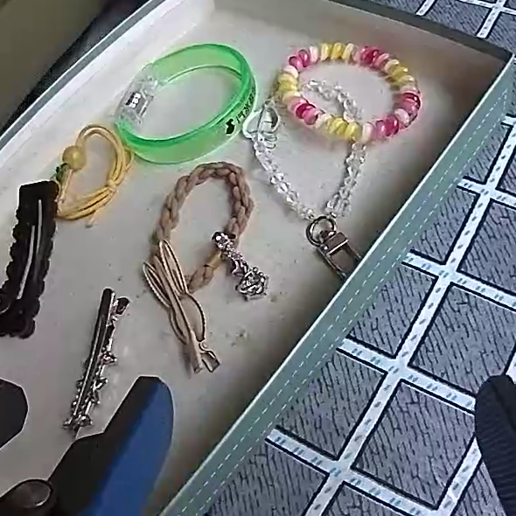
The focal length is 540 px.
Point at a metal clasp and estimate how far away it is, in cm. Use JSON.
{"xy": [328, 241], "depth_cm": 21.6}
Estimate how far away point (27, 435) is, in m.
0.20
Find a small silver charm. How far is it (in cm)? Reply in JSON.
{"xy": [250, 281], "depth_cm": 21.3}
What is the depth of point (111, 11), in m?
1.23
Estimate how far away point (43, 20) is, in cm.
94.8
